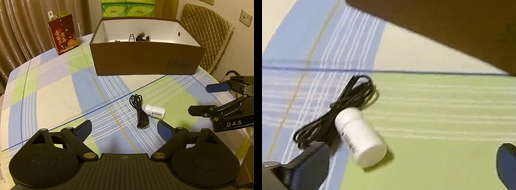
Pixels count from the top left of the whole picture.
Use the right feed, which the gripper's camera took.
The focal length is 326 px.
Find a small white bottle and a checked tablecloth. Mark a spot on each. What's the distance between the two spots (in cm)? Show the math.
Small white bottle: pixel (360, 132), depth ~ 25.0 cm
Checked tablecloth: pixel (456, 130), depth ~ 27.4 cm
Difference in the image plane ~ 7.9 cm
Depth difference = 27.4 - 25.0 = 2.4 cm
Straight-line distance = sqrt(difference in the image plane**2 + depth difference**2) = sqrt(7.9**2 + 2.4**2) = 8.3 cm
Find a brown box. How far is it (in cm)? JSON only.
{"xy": [495, 13], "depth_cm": 26.8}
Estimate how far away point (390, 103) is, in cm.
30.0
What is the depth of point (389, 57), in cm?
34.0
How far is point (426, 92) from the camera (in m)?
0.305
